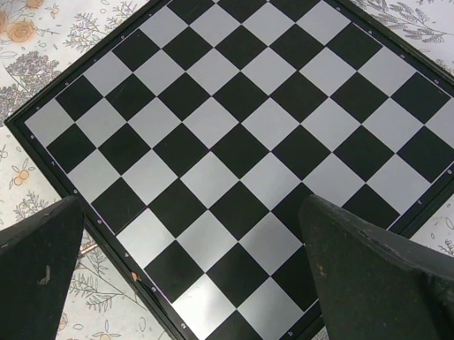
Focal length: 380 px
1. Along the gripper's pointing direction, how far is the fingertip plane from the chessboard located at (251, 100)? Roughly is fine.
0.17 m
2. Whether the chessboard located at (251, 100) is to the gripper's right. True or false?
true
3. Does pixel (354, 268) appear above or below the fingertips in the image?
below
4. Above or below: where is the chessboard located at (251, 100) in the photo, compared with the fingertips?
above
